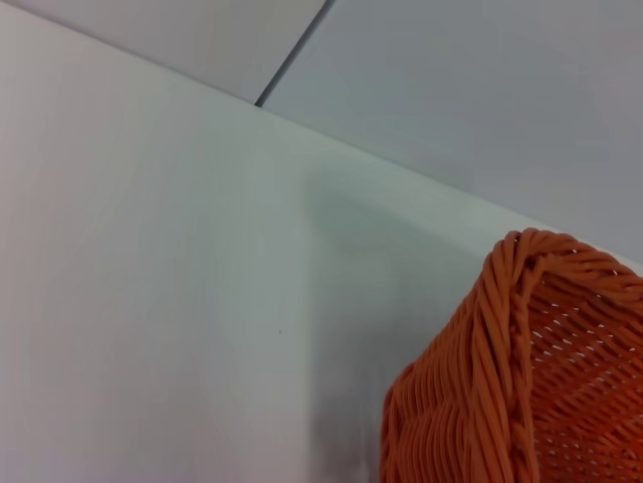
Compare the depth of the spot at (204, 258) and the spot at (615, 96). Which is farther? Of the spot at (204, 258) and the spot at (615, 96), the one sitting further away is the spot at (615, 96).
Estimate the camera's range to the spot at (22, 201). The z-distance from the camera to the spot at (22, 201) is 24.9 cm.
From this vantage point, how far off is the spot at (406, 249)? From the lens, the spot at (406, 249) is about 36.2 cm away.
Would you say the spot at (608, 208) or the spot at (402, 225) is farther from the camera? Between the spot at (608, 208) and the spot at (402, 225), the more distant from the lens is the spot at (608, 208).
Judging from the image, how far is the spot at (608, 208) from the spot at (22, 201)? The 3D distance between the spot at (608, 208) and the spot at (22, 201) comes to 37.4 cm.
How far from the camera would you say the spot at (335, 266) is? The range from the camera to the spot at (335, 266) is 32.4 cm.
